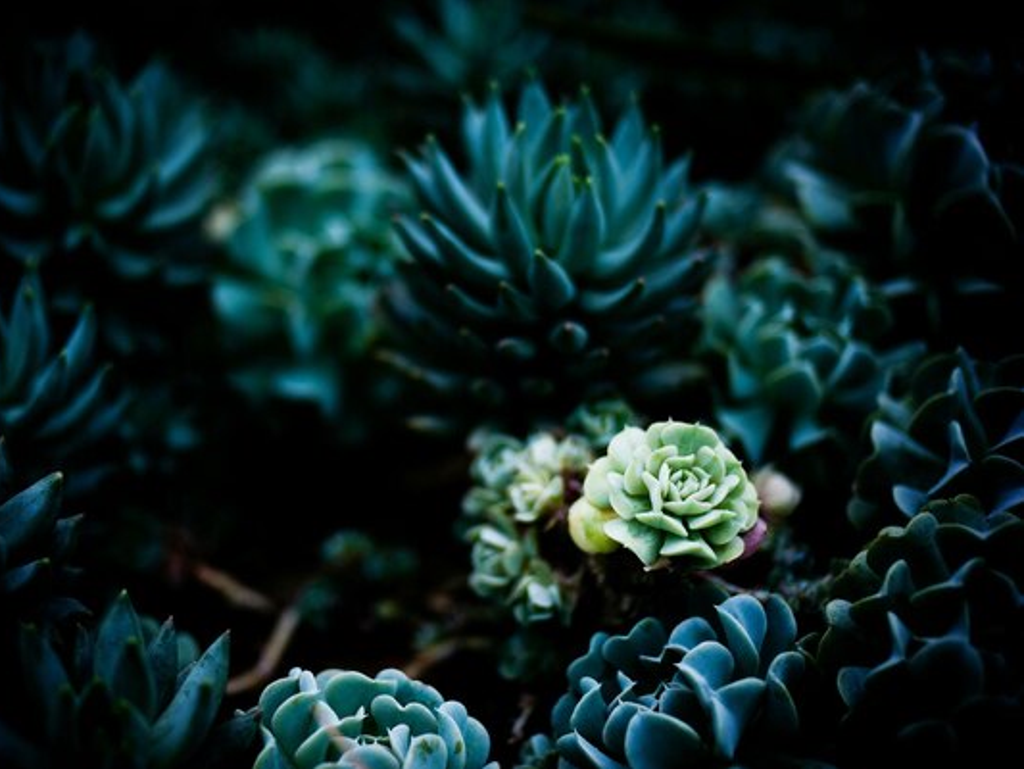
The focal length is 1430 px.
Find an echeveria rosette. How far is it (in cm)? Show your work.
Location: (544, 262)
Edge pixels: (433, 408), (640, 116)
Span in the image = sqrt((640 - 433)**2 + (408 - 116)**2) = 358 px
Actual span ~ 14.4 cm
Distance = focal length * actual span / span in the image = 1430 * 14.4 / 358 = 57.5 cm
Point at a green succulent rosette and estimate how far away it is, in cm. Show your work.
Location: (667, 498)
Edge pixels: (573, 504), (755, 498)
Span in the image = sqrt((755 - 573)**2 + (504 - 498)**2) = 182 px
Actual span ~ 6.3 cm
Distance = focal length * actual span / span in the image = 1430 * 6.3 / 182 = 49.5 cm
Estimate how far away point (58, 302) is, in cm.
61.5
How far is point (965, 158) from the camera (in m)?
0.573
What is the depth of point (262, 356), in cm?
68.7
